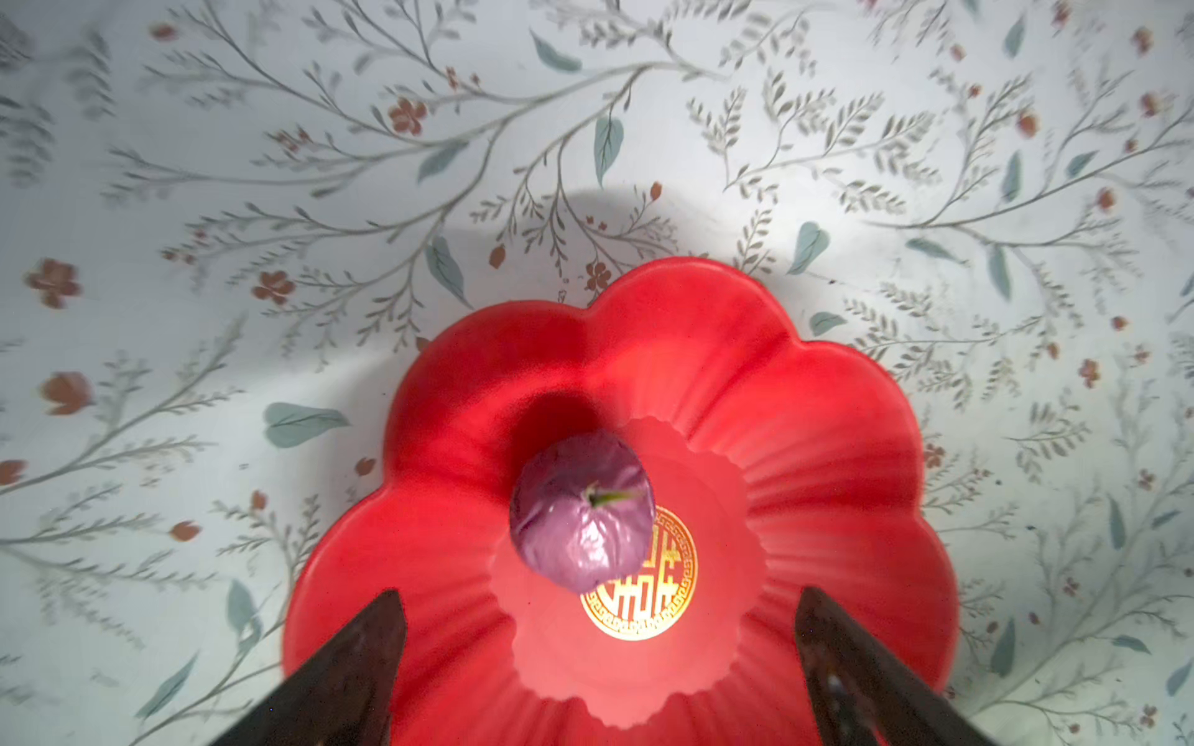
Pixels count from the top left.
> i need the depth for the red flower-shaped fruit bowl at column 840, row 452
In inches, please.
Estimated at 7.5 in.
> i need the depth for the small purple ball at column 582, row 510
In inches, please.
Estimated at 5.6 in.
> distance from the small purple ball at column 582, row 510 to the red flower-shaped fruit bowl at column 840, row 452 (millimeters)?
About 126 mm apart.
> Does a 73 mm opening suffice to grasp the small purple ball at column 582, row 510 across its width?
Yes
